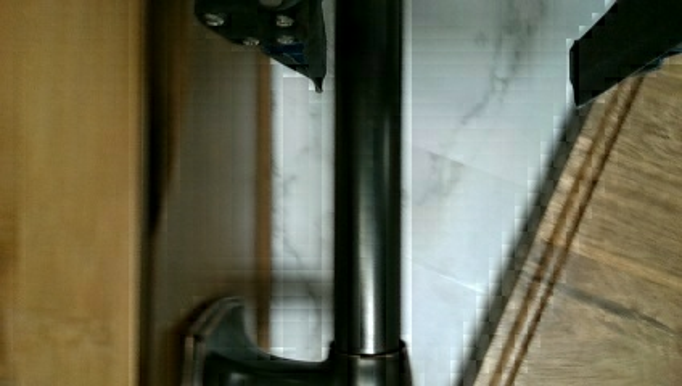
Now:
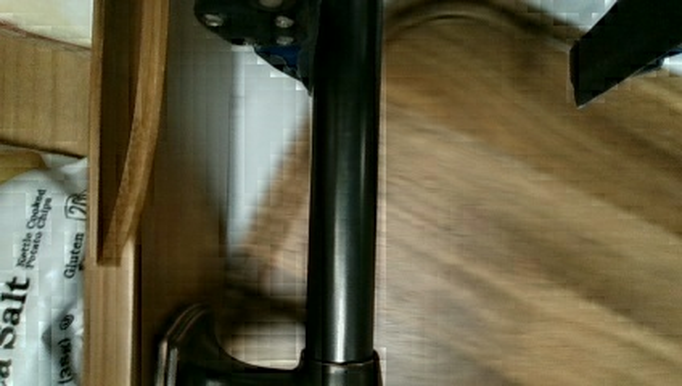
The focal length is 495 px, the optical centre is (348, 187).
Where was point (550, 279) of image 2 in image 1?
out of view
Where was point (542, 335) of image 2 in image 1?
out of view
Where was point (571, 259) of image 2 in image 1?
out of view
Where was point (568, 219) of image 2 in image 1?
out of view
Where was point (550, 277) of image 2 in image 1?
out of view
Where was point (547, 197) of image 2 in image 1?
out of view
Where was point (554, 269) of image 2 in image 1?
out of view
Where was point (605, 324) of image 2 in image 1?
out of view
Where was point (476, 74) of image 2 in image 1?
out of view
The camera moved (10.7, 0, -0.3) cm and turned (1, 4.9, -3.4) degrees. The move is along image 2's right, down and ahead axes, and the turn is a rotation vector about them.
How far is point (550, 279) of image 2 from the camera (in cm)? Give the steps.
In image 1: out of view, so can't triangulate
Estimated depth ≈ 22.2 cm
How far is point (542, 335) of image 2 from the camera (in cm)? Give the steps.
In image 1: out of view, so can't triangulate
Estimated depth ≈ 22.2 cm
